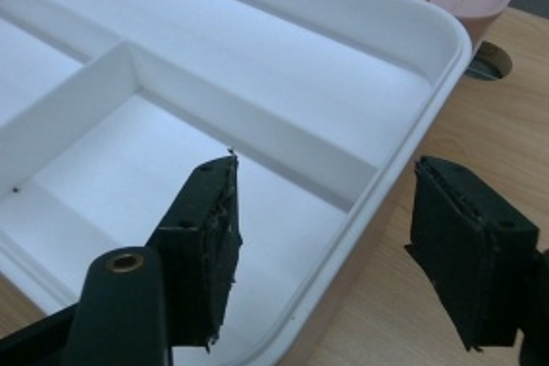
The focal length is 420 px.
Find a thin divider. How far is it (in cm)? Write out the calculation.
Position in the image: (16, 151)
Edge pixels: (27, 109), (59, 152)
Span in the image = sqrt((59 - 27)^2 + (152 - 109)^2) = 54 px
Real span ≈ 3.1 cm
Depth = focal length * real span / span in the image = 420 * 3.1 / 54 = 24.1 cm
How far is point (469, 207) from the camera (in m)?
0.080
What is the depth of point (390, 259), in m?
0.237
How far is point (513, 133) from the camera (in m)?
0.290
